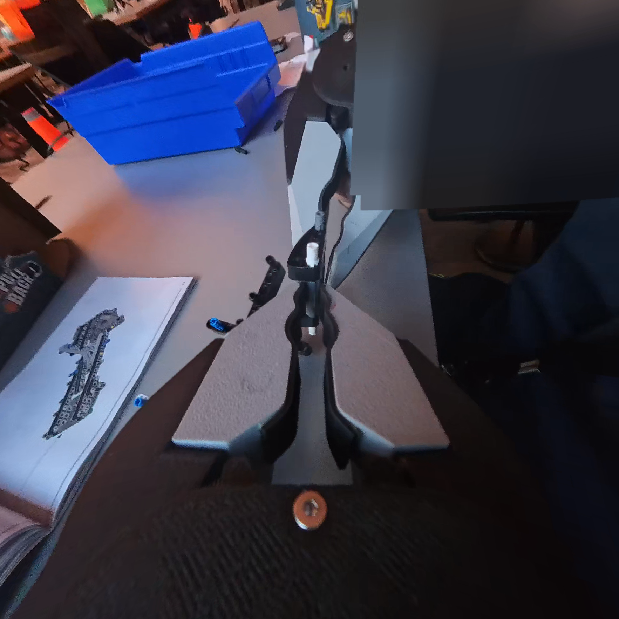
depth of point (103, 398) ~22 centimeters
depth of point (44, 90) ~384 centimeters
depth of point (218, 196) ~36 centimeters
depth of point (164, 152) ~46 centimeters
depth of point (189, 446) ~6 centimeters
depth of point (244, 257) ~28 centimeters
